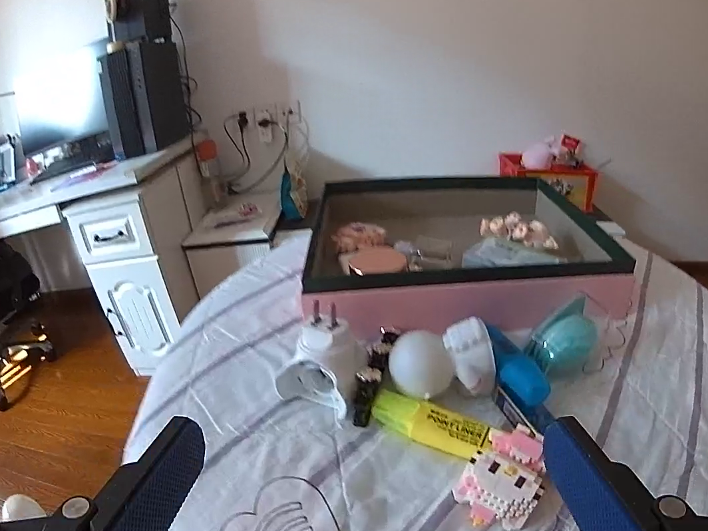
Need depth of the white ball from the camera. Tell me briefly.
Estimated at 24.9 cm.
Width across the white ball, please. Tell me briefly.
Around 3.8 cm, I'd say.
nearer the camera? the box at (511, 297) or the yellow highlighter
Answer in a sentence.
The yellow highlighter is the nearer one.
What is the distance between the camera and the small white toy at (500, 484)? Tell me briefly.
18.1 cm or so.
